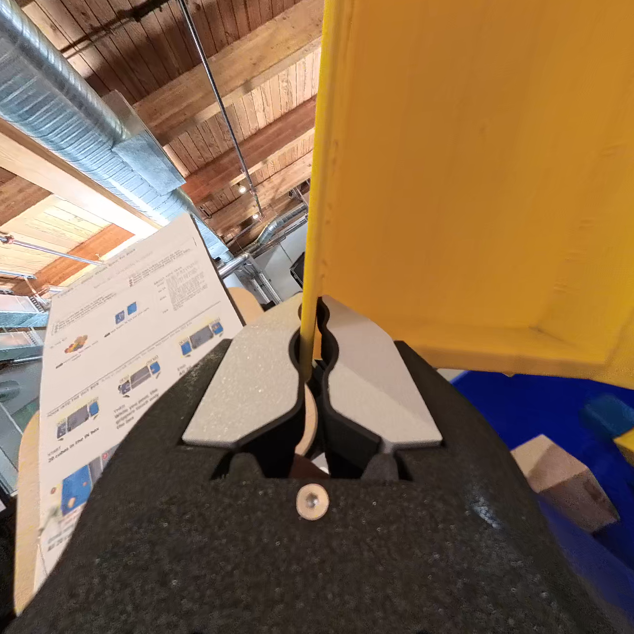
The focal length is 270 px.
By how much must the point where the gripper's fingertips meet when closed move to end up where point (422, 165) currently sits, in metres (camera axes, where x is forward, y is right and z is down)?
(0.029, 0.069, -0.088)

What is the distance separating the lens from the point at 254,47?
8.485ft

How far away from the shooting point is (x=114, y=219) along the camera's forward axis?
9.363 feet

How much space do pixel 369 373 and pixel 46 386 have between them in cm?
47.8

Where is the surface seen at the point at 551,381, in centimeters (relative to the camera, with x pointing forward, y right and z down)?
(21.7, 19.1, 5.3)

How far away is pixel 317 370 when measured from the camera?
3.325 ft

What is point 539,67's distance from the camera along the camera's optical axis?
0.16 meters

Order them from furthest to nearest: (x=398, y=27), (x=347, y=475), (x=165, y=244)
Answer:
(x=165, y=244), (x=347, y=475), (x=398, y=27)

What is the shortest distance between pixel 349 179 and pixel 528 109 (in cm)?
11.8

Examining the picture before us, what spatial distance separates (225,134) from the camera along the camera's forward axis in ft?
11.59

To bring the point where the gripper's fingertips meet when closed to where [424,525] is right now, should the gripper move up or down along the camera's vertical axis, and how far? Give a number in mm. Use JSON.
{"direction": "down", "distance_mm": 46}

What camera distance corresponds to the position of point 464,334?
0.18 m

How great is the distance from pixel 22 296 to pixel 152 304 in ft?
16.34

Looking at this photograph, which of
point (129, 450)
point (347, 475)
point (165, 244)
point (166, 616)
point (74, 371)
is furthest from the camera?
point (165, 244)

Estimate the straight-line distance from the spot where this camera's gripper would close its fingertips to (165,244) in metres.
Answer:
0.42

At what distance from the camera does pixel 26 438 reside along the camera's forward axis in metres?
0.33

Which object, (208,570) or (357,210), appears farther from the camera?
(357,210)

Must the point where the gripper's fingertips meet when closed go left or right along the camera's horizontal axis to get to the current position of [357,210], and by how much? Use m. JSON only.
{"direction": "right", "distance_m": 0.028}

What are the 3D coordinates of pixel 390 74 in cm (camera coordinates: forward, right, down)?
(15.7, 4.3, -14.3)

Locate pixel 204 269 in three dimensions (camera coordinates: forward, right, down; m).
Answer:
(0.387, -0.163, -0.069)

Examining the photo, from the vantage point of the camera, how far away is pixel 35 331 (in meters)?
4.04

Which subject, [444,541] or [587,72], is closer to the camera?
[444,541]

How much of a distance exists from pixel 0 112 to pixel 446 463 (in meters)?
2.37

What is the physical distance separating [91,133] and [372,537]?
248.3 cm

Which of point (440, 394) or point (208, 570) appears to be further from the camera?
point (440, 394)

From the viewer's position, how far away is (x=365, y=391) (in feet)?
0.25

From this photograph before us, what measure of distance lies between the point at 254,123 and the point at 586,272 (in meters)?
4.47
